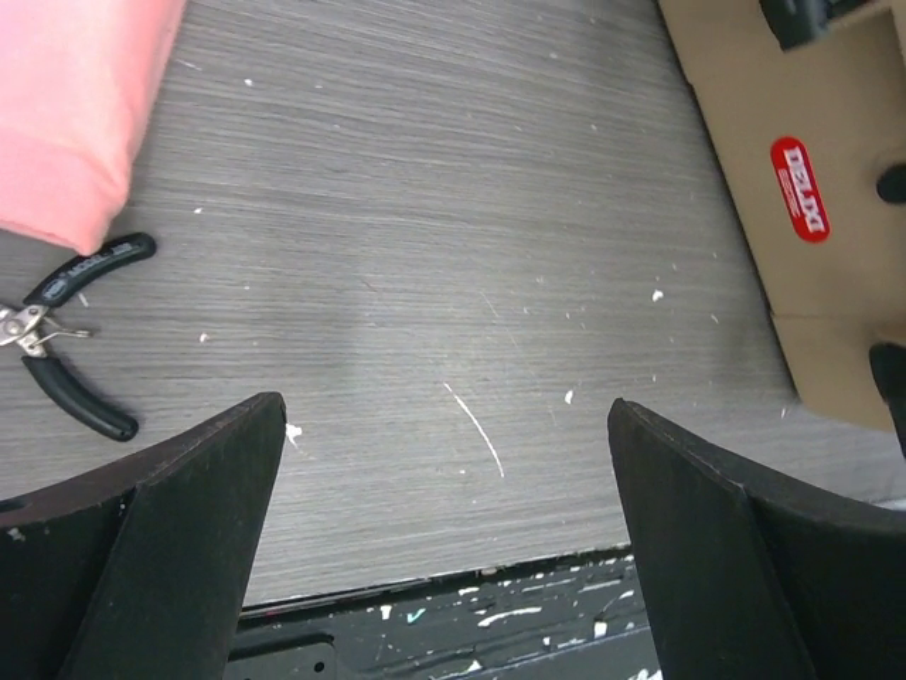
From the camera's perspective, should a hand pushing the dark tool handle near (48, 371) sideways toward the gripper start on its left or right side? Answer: left
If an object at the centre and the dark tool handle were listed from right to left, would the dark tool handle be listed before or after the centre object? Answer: after
